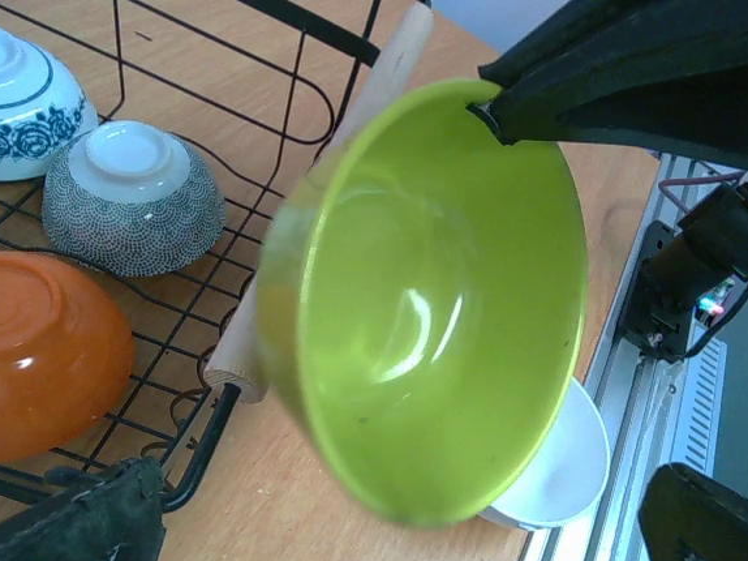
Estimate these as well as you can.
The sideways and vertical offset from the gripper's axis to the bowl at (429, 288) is 0.8 centimetres right and 0.1 centimetres up.
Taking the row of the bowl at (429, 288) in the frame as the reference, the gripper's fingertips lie below it.
